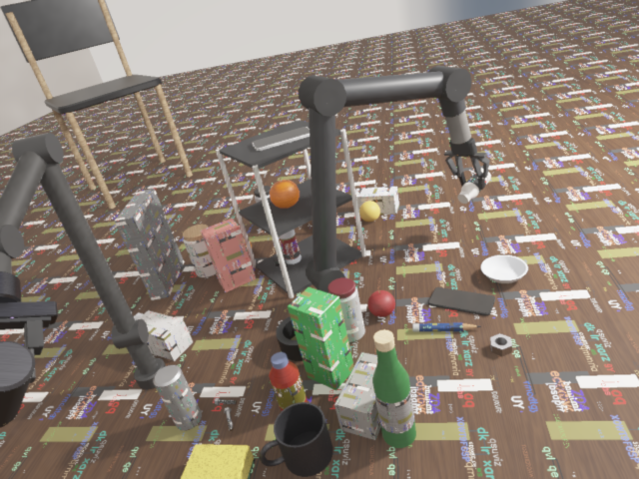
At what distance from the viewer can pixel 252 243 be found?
1.532 metres

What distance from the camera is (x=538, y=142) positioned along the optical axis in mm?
1792

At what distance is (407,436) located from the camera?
31.09 inches

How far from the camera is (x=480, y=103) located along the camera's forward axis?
2.338 meters

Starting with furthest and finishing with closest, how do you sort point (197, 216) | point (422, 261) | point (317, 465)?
point (197, 216) → point (422, 261) → point (317, 465)

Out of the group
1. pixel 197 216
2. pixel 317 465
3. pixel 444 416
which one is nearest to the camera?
pixel 317 465

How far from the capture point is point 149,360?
1025 mm

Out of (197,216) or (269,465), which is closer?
(269,465)

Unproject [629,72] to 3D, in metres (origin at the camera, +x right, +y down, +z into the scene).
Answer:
(1.543, -0.833, 2.307)

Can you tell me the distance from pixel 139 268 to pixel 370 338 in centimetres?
68.7

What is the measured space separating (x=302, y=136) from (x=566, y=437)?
0.835 m

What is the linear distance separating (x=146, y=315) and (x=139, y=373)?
0.543 ft

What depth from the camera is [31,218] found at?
215.7 centimetres

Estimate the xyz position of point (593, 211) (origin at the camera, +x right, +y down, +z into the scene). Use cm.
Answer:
(77.6, -8.1, 131.3)

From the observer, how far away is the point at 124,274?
59.77 inches

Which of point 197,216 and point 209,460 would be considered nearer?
point 209,460

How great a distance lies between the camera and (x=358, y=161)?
1982mm

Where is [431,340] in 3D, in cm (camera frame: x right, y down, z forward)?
(24.3, 21.9, 100.3)

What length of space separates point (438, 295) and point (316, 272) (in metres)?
0.301

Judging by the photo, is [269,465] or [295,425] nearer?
[269,465]

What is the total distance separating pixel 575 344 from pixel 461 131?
0.530 meters

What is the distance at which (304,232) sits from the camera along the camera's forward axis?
1.534 metres

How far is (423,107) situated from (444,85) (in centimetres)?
151.8
